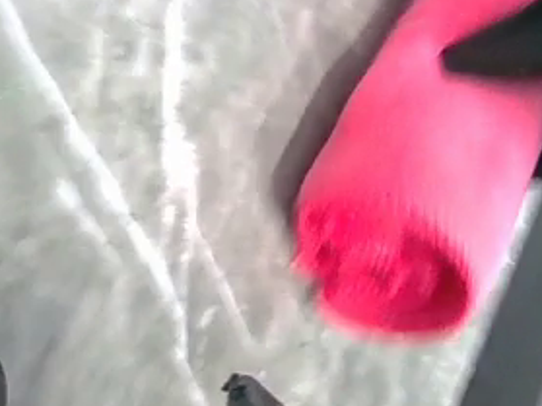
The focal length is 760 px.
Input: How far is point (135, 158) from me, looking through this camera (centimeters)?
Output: About 22.1 cm.
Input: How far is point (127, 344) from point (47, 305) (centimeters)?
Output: It's about 3.4 cm.
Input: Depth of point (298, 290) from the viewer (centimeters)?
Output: Roughly 29.5 cm from the viewpoint.
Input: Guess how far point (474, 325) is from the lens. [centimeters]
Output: Depth: 43.4 cm.
